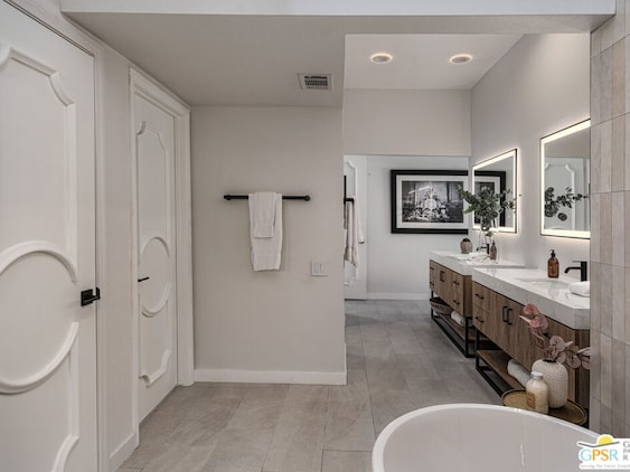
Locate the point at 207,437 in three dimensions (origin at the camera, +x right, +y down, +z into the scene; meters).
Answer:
(-0.64, 1.21, 2.36)

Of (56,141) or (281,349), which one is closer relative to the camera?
(56,141)

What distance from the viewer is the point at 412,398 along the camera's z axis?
283cm

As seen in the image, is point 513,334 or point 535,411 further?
point 513,334

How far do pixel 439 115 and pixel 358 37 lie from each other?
5.88ft

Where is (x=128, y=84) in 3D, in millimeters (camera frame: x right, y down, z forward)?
(-1027, -834, 2172)

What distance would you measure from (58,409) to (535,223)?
3450 millimetres

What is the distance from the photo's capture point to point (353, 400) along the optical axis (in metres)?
2.81

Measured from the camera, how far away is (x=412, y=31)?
5.66ft

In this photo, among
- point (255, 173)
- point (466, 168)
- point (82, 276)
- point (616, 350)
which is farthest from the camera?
point (466, 168)

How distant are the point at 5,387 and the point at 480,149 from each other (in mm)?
4561

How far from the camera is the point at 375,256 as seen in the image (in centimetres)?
646

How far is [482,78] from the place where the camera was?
14.3ft

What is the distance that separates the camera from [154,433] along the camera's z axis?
7.92 ft

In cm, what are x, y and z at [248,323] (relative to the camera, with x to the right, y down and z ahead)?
(-53, 70, 314)

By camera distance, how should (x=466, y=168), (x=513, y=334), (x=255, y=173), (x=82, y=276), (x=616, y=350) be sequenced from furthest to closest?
(x=466, y=168) → (x=255, y=173) → (x=513, y=334) → (x=82, y=276) → (x=616, y=350)

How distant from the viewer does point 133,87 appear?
7.32 ft

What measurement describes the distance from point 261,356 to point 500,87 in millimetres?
3427

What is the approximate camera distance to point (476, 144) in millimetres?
4617

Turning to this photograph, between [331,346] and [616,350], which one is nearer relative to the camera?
[616,350]

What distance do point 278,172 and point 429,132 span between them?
8.29 feet

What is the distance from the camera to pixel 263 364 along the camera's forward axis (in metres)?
3.15

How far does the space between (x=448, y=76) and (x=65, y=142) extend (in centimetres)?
397
